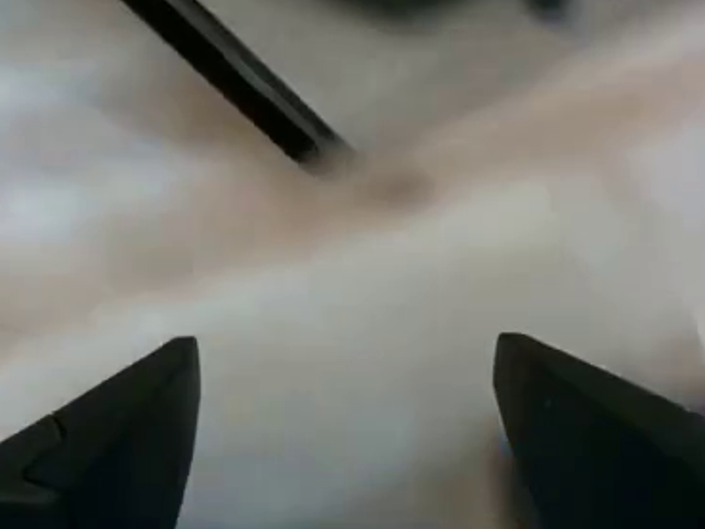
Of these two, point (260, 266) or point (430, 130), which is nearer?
point (260, 266)

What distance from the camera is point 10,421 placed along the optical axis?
181 millimetres

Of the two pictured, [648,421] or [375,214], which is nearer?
[648,421]

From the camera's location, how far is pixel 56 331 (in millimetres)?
188

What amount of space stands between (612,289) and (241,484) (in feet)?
0.583

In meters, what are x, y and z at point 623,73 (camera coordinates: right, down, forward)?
(0.124, -0.088, 0.296)

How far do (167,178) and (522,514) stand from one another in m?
0.187

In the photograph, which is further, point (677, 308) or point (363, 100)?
point (677, 308)

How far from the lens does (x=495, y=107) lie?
265 millimetres

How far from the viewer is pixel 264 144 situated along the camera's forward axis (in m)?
0.222

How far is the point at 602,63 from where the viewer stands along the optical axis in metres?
0.291

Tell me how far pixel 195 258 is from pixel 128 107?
0.185 feet

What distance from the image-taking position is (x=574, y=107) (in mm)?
282

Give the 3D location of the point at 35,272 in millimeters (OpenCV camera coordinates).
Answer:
(-101, 3, 187)

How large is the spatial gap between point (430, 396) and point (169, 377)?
0.549 feet

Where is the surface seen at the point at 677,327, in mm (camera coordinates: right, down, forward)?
(145, 28, 293)

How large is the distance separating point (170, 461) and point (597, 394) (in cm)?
5.9

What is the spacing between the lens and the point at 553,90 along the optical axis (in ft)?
0.912

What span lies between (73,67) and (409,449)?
0.180 meters

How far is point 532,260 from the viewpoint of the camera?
26.5 centimetres

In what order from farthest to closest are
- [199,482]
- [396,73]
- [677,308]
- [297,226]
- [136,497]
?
1. [677,308]
2. [396,73]
3. [297,226]
4. [199,482]
5. [136,497]

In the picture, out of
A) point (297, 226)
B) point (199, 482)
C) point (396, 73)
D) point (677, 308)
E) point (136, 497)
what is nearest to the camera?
point (136, 497)

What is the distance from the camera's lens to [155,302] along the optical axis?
202 millimetres
